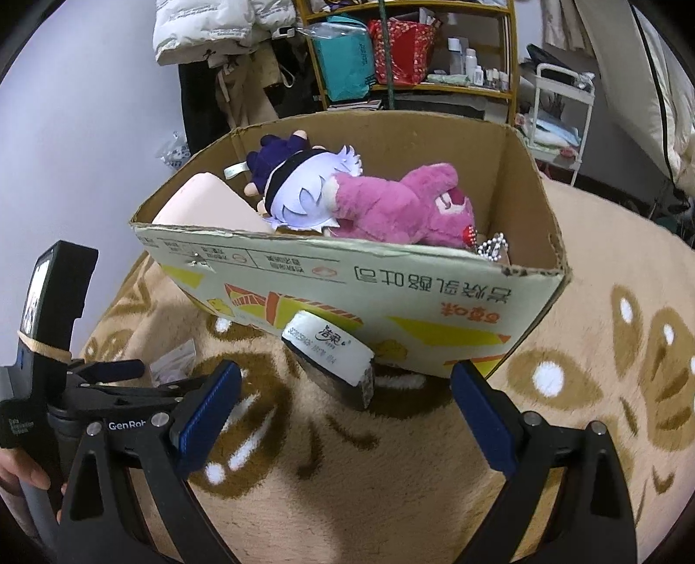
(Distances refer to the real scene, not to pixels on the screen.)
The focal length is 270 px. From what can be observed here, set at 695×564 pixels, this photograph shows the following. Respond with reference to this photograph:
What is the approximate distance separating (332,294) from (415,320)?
37 mm

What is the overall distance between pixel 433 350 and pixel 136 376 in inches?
10.25

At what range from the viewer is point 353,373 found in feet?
0.370

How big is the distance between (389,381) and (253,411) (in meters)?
0.098

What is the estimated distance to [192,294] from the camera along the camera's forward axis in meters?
0.193

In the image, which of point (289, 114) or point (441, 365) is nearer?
point (441, 365)

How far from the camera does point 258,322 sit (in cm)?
18.3

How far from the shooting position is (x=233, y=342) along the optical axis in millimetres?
200

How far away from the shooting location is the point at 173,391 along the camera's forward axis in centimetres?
13.2

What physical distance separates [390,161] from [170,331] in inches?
10.00

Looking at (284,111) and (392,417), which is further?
(284,111)

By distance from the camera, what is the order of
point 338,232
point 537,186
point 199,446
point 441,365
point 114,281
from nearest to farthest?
point 199,446 < point 537,186 < point 441,365 < point 338,232 < point 114,281

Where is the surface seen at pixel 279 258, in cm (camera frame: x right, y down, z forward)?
(-2.6, -0.9, 10.2)

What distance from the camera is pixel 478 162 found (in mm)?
171

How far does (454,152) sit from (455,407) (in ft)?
0.586

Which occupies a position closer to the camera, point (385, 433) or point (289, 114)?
point (385, 433)

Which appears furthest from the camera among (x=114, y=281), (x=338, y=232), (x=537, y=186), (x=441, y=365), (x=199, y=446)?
(x=114, y=281)

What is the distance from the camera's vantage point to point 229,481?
0.134 metres

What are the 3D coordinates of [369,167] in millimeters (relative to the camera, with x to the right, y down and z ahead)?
(18, -95, 209)

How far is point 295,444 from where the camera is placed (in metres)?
0.150

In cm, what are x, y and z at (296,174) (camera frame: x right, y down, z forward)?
(-3.5, -7.5, 17.4)

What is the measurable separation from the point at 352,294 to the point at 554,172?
122.1 cm

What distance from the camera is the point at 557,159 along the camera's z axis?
1.855ft
